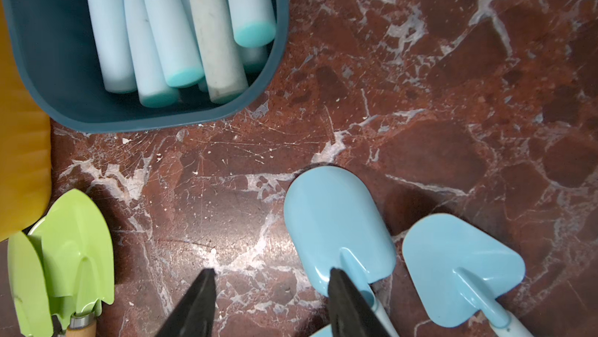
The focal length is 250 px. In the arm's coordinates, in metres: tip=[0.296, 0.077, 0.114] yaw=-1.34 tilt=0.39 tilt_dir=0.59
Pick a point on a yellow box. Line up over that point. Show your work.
Yellow box: pixel (6, 143)
Spot straight below the gripper: (292, 190)
Gap right in the image ≈ -0.215 m
Gap up in the image ≈ 0.035 m
Image right, in the arm's axes = (cos(yaw), sin(yaw)) = (cos(-1.34), sin(-1.34)) = (0.229, -0.973)
Image up, in the arm's axes = (-sin(yaw), cos(yaw)) = (0.973, 0.229)
Move = gap right * image right + gap up * image up = -0.215 * (0.229, -0.973) + 0.035 * (0.973, 0.229) = (-0.015, 0.217) m
Goal = tip + move = (0.296, 0.077) + (-0.015, 0.217) = (0.281, 0.294) m
Distance to move = sqrt((-0.015)^2 + 0.217^2) = 0.218 m
Lined up before the move (within 0.02 m)? 0.218 >= 0.02, so no
